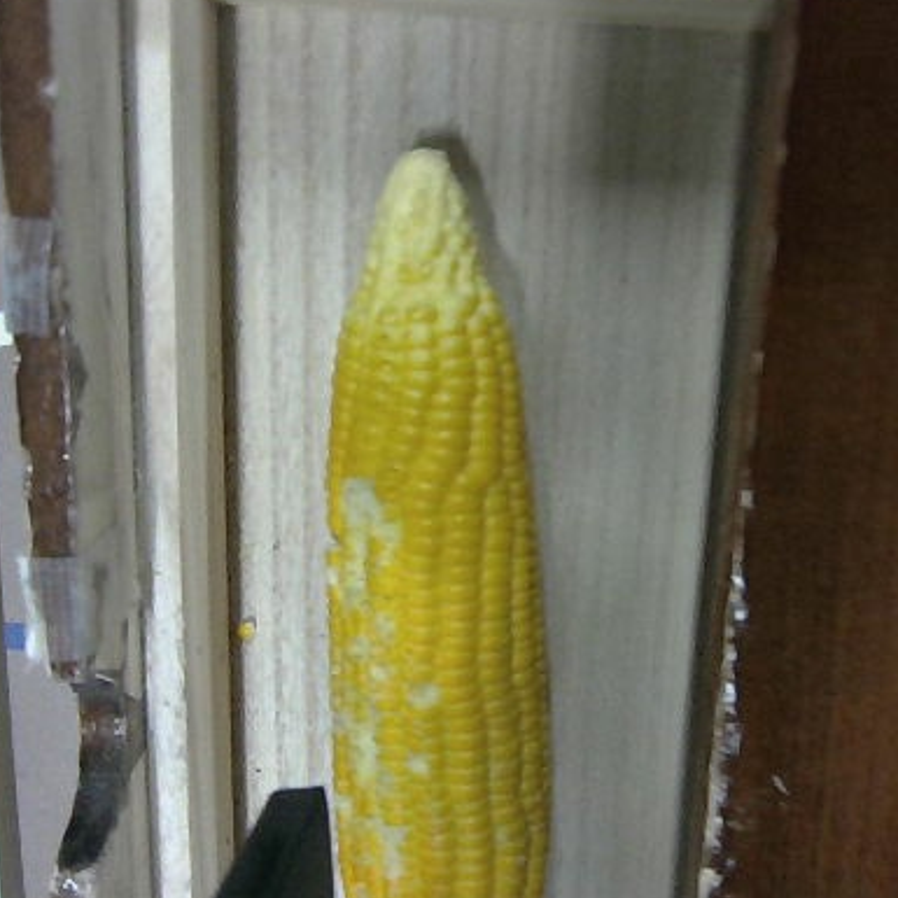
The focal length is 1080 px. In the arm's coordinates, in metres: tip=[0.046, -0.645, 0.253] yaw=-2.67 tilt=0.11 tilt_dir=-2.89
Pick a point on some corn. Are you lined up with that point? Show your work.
Corn: pixel (435, 626)
Where the gripper would land: (566, 572)
Error right in the image ~ -0.033 m
Error up in the image ~ 0.003 m
Image right, in the arm's axes = (cos(yaw), sin(yaw)) = (cos(-2.67), sin(-2.67)) = (-0.891, -0.454)
Image up, in the arm's axes = (-sin(yaw), cos(yaw)) = (0.454, -0.891)
Move = error right * image right + error up * image up = -0.033 * (-0.891, -0.454) + 0.003 * (0.454, -0.891) = (0.031, 0.012) m
Goal = tip + move = (0.046, -0.645) + (0.031, 0.012) = (0.077, -0.633) m
Length of the move = sqrt(0.031**2 + 0.012**2) = 0.033 m
Lined up (within 0.02 m)? 0.033 >= 0.02, so no
